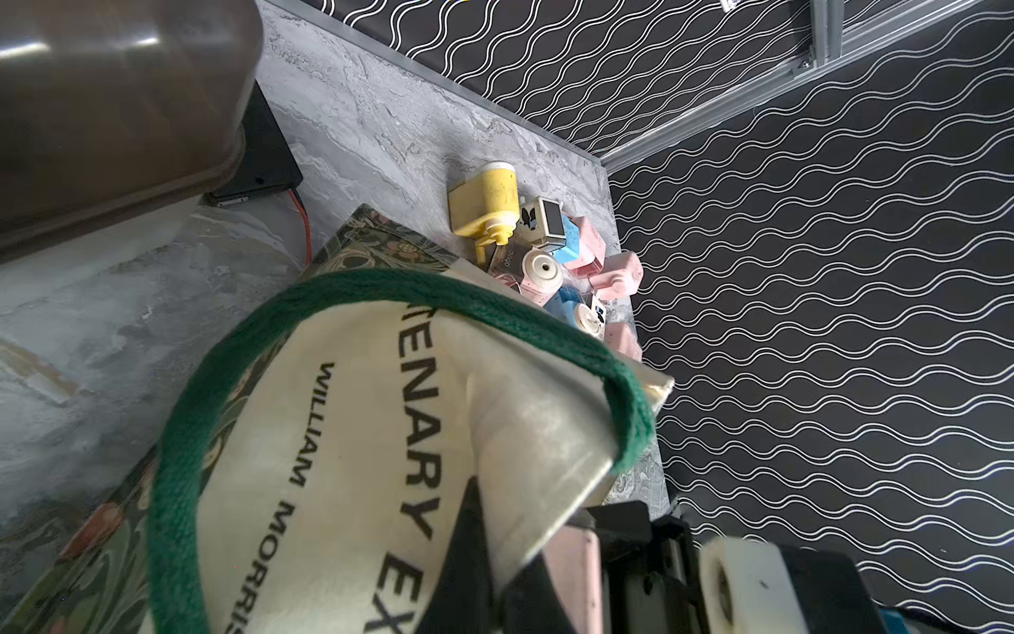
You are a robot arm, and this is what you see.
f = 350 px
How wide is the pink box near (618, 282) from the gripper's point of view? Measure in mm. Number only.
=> 74
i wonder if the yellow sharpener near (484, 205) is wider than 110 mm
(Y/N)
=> N.
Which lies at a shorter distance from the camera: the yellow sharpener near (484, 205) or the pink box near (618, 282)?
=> yellow sharpener
